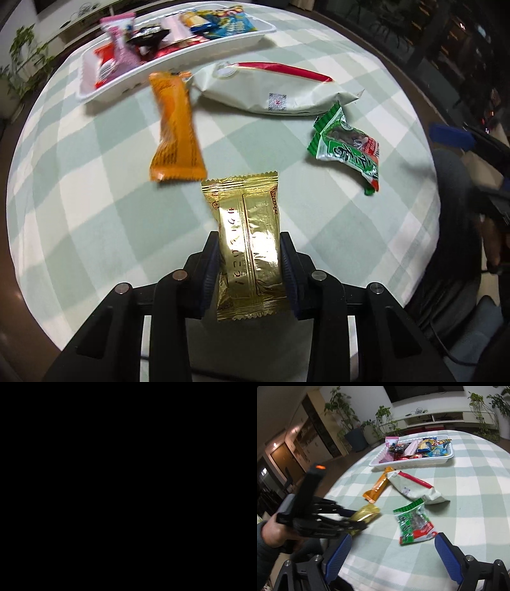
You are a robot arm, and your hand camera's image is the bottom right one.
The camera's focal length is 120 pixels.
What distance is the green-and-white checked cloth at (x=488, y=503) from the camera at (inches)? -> I'd estimate 5.8 in.
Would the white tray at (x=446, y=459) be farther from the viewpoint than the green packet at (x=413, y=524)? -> yes
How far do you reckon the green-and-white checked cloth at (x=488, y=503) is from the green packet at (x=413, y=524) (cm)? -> Best guess: 14.6 cm.
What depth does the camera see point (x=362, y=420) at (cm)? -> 228.7 cm from the camera.
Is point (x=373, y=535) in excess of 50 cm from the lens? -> no
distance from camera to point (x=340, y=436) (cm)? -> Looks like 269.6 cm.
